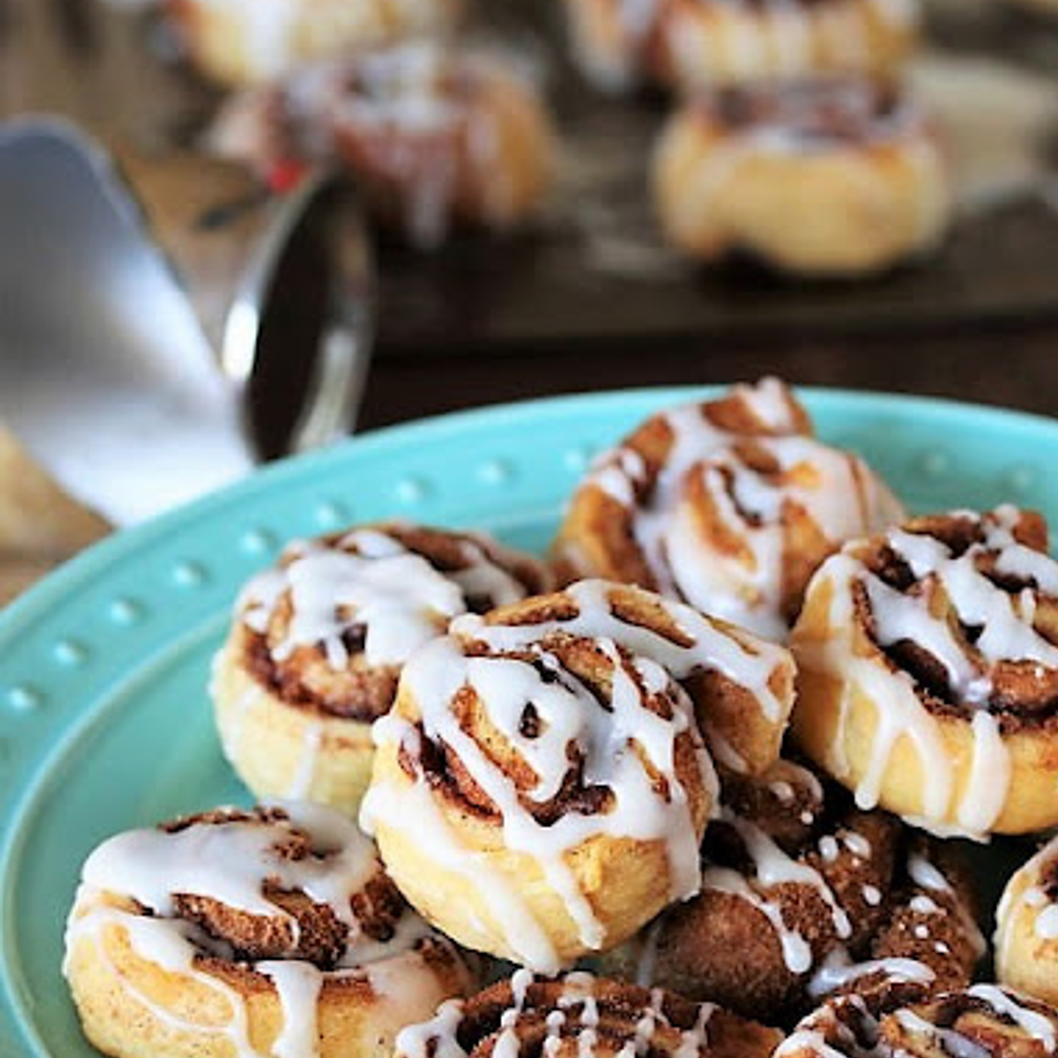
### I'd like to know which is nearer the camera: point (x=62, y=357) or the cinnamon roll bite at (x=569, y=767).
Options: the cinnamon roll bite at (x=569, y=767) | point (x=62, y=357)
the cinnamon roll bite at (x=569, y=767)

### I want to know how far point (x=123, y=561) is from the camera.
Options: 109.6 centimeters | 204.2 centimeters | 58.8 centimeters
58.8 centimeters

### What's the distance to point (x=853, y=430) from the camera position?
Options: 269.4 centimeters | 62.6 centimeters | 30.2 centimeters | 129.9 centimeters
62.6 centimeters

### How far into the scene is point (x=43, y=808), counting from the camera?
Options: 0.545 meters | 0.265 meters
0.545 meters

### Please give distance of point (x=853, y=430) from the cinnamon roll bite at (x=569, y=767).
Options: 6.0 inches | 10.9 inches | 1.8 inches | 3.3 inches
6.0 inches

